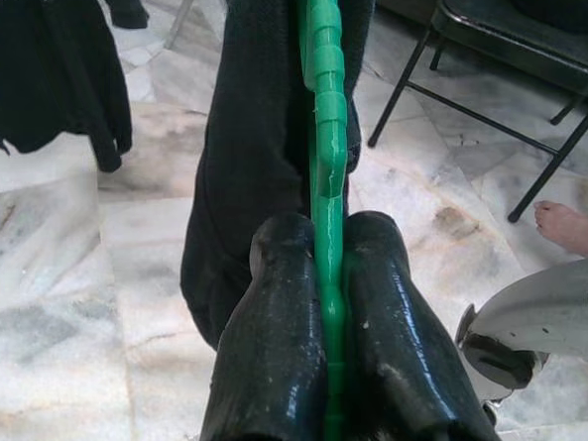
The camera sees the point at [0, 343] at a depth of 74.3 cm.
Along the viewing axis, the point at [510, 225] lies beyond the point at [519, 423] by 20.5 cm.
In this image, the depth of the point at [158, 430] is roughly 70.1 cm.
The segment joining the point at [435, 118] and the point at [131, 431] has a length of 106.8 cm.
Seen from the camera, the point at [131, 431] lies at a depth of 69.4 cm.
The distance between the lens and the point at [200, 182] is 17.0 cm.
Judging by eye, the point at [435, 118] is 114.9 cm from the camera.
